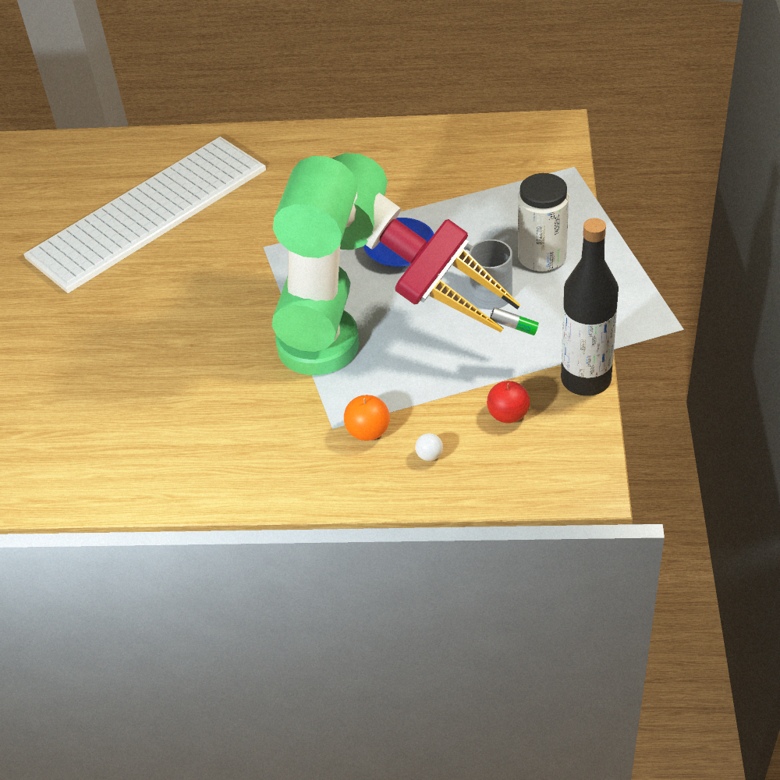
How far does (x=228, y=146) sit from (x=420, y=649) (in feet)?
3.552

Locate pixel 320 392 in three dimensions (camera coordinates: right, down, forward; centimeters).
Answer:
(-10.5, 0.4, 204.0)

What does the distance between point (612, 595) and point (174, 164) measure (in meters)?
1.203

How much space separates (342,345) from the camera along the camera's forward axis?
6.746ft

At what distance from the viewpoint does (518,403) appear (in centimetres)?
193.4

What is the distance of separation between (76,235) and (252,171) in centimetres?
33.1

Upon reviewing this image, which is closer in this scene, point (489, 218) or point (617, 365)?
point (489, 218)

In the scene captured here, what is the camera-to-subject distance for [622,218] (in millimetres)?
3525

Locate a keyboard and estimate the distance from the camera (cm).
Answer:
(143, 214), 233.2 cm

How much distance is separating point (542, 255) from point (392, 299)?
25.1cm

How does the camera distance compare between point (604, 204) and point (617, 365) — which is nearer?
point (617, 365)

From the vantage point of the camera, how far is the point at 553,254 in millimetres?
2156

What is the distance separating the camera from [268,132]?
8.184 ft

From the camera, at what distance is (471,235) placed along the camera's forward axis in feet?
7.409

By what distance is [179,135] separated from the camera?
2507 mm

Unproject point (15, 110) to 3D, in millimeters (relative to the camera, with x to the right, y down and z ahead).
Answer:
(-1134, -846, 4049)

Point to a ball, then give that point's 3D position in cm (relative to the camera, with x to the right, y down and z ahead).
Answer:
(429, 447), at (5.6, 8.2, 190.7)

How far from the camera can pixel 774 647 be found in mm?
2176

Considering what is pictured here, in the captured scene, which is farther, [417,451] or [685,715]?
[685,715]
